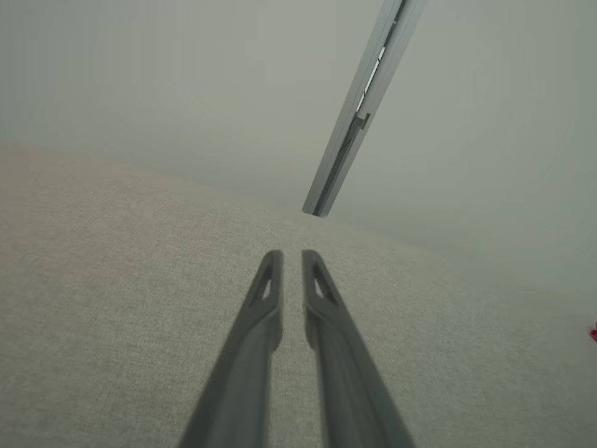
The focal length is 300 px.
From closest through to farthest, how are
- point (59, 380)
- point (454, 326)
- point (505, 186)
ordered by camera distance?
point (59, 380), point (454, 326), point (505, 186)

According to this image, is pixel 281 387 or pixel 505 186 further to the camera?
pixel 505 186

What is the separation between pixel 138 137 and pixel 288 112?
329 millimetres

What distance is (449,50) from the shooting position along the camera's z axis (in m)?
0.613

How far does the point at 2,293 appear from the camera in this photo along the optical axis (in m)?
0.186

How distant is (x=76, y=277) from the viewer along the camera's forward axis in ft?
0.702

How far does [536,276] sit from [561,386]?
727mm

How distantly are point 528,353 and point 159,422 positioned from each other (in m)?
0.363

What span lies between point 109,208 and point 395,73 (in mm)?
588

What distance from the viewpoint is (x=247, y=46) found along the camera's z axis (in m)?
0.593

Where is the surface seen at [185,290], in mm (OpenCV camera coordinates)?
(-89, 52, 236)

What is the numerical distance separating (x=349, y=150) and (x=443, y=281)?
403 millimetres

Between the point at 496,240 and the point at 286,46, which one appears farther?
the point at 496,240

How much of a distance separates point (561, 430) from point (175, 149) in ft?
2.443

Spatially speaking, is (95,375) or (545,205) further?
(545,205)

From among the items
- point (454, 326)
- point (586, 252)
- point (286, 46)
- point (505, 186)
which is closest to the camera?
point (454, 326)

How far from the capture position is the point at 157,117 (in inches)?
25.35

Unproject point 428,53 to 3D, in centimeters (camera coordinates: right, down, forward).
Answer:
(26.1, -34.1, 61.7)

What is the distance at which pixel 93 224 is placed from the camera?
10.63 inches

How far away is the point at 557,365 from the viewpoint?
316mm

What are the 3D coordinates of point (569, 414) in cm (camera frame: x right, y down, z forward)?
(24.8, 17.4, 25.8)

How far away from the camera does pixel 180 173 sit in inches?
27.68

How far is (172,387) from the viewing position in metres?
0.170
